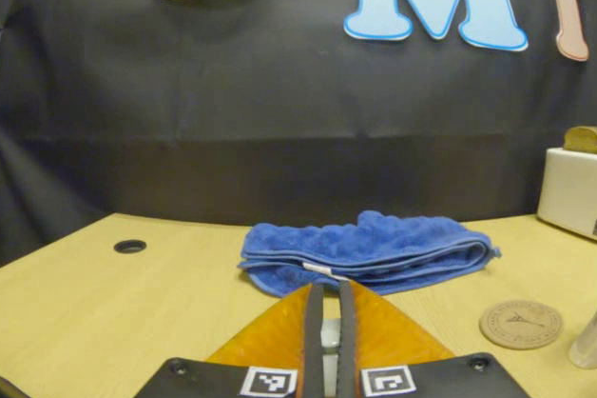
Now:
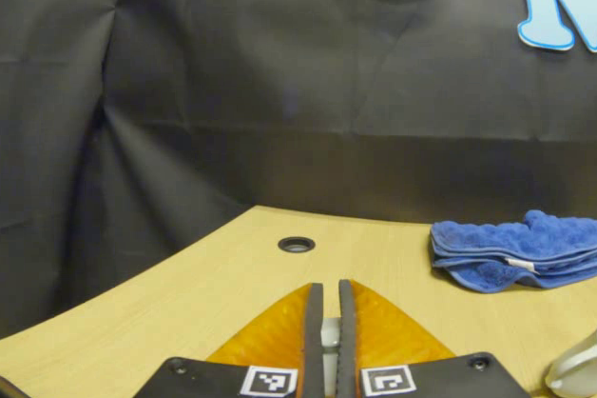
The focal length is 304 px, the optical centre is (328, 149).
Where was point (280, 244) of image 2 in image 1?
[117, 247]
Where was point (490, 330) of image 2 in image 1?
hidden
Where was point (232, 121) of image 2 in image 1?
[82, 134]
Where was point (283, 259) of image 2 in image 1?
[110, 261]
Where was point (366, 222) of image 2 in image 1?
[202, 226]
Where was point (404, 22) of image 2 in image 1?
[227, 27]
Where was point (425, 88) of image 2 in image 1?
[242, 91]
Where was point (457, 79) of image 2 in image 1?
[275, 79]
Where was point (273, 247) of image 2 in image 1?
[110, 249]
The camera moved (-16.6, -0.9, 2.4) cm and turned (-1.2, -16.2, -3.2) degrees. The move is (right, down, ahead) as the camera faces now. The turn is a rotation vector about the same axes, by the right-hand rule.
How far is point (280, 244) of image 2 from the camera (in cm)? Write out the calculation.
Same point in image 1: (117, 247)
Lens distortion: too large to triangulate
Depth by eye ≈ 44.8 cm
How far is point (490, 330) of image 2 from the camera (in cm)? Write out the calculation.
Same point in image 1: hidden, so can't triangulate
Depth by eye ≈ 22.6 cm
